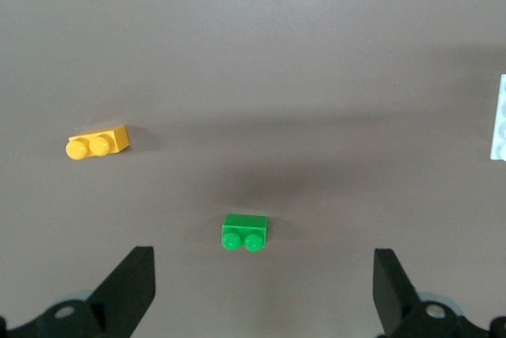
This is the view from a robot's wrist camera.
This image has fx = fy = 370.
With x set to the yellow block seen at (x=102, y=142)'s center column, would img[:, :x] contain the green brick seen at (x=246, y=230)'s center?

no

Would pulling the green brick seen at (x=246, y=230) toward the yellow block seen at (x=102, y=142) mean dragging it to the left in the image?

yes

